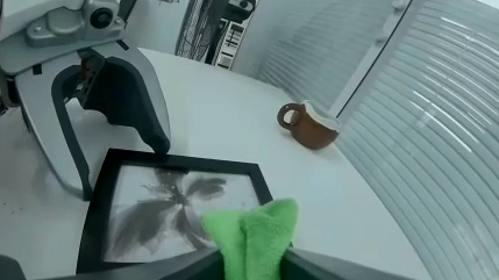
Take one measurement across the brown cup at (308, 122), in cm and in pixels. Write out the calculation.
Actual size ~ 6.3 cm
Opposite edges: (297, 141), (315, 112)
Apparent size = sqrt((315 - 297)**2 + (141 - 112)**2) = 34 px
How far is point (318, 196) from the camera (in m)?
0.23
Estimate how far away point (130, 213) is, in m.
0.11
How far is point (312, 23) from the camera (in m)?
0.55
